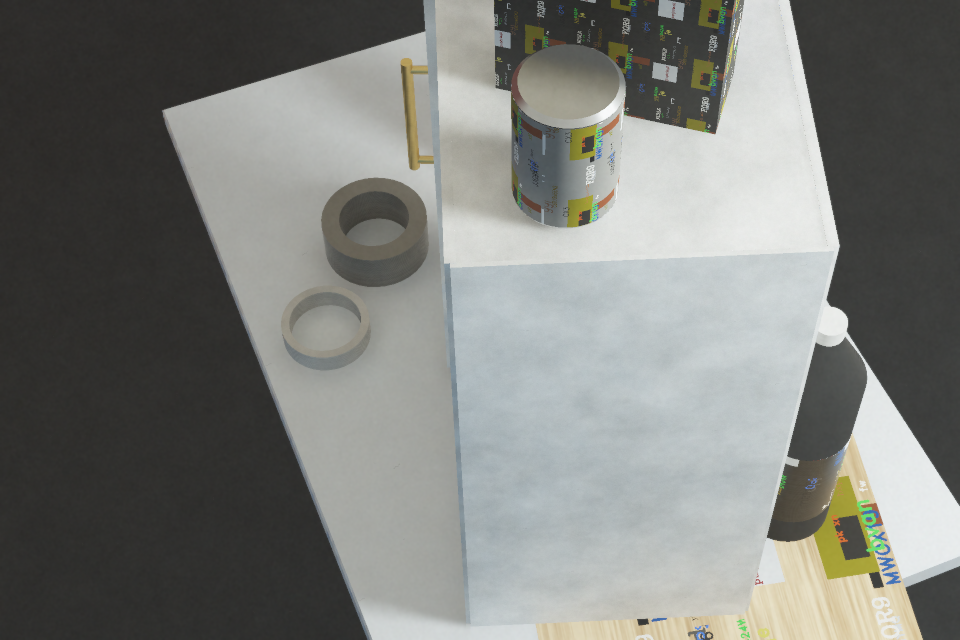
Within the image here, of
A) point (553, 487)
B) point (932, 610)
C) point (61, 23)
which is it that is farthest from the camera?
point (61, 23)

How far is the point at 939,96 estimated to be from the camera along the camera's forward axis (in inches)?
112.98

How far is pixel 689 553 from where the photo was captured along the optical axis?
1.50m

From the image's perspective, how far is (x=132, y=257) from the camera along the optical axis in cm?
270.5

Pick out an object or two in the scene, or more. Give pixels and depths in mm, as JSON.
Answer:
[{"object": "can", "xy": [566, 135], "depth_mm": 1076}]

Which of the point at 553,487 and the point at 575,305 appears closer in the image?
the point at 575,305

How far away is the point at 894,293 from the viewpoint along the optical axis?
2.63 metres

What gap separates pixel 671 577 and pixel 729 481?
175 millimetres

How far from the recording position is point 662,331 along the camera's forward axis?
47.77 inches

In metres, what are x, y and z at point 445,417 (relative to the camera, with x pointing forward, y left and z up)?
(1.739, 0.035, -0.100)

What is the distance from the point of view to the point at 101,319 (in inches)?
103.76

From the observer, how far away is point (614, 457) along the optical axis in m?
1.36

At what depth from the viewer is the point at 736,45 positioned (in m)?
1.20

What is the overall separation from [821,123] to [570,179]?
181.9 cm

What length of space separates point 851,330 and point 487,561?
4.108 feet

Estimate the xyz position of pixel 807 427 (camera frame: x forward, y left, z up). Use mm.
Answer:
(1477, -286, -94)

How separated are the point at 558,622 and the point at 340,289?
440mm

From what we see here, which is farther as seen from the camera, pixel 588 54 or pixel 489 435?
pixel 489 435
